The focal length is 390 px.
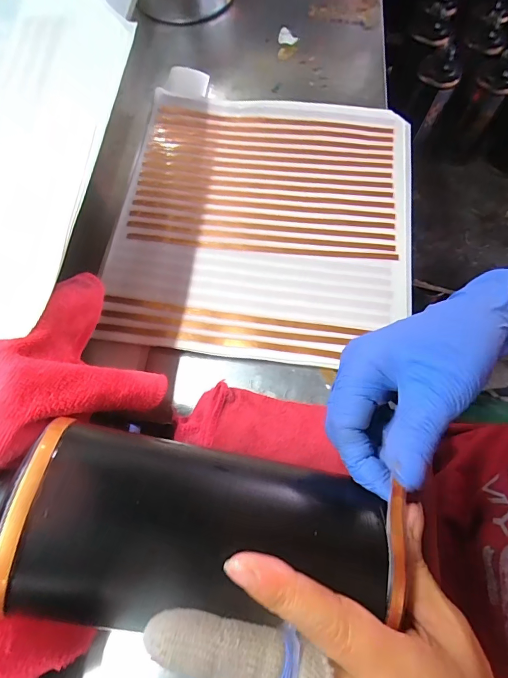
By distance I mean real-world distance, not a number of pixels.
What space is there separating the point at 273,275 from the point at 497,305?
19.4cm

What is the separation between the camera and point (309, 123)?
1.406 ft

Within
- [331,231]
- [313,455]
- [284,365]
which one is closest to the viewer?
[313,455]

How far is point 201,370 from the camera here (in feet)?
1.14

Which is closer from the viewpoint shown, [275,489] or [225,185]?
[275,489]

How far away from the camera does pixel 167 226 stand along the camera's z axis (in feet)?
1.25

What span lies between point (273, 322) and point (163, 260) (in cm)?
19.8

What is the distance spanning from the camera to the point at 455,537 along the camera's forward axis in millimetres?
329

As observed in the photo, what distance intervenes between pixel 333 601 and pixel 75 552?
0.335ft

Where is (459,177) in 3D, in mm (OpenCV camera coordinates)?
(417, -328, 791)

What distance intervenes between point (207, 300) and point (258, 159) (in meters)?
0.18

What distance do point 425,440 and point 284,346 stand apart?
17.1cm

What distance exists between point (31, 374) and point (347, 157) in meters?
0.37

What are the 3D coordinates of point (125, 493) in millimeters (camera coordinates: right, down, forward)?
(-56, 67, 170)

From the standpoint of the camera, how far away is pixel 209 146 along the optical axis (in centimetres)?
42.4

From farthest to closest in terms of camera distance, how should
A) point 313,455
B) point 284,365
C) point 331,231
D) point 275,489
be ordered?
point 331,231, point 284,365, point 313,455, point 275,489

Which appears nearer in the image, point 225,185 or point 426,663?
point 426,663

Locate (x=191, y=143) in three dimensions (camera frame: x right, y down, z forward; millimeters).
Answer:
(-67, -213, 423)

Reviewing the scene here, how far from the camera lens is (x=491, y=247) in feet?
2.42

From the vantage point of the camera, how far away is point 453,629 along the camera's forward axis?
168mm

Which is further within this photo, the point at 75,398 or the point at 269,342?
the point at 269,342

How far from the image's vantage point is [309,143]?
1.384 feet

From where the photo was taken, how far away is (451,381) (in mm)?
182
